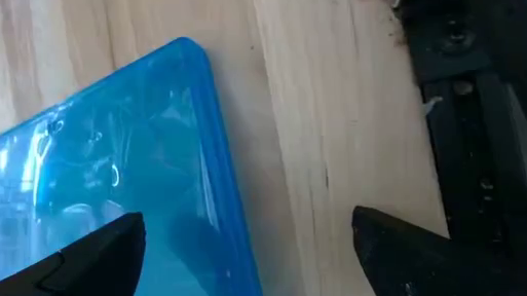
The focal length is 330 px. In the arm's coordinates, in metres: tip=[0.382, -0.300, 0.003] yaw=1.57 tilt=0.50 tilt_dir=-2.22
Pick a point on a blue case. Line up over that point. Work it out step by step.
Blue case: at (121, 151)
Going straight down, the gripper lands at: (249, 217)
Gap right in the picture ≈ -0.052 m
Gap up in the picture ≈ 0.021 m
Picture right, in the arm's axes = (cos(yaw), sin(yaw)) = (cos(1.57), sin(1.57)) = (0.001, 1.000)
Picture up, in the arm's axes = (-sin(yaw), cos(yaw)) = (-1.000, 0.001)
Move = gap right * picture right + gap up * picture up = -0.052 * (0.001, 1.000) + 0.021 * (-1.000, 0.001) = (-0.021, -0.052) m
Target = tip + move = (0.382, -0.300) + (-0.021, -0.052) = (0.361, -0.352) m
Length of the move = sqrt((-0.021)^2 + (-0.052)^2) = 0.056 m
Already lined up (within 0.02 m)? 0.056 >= 0.02, so no
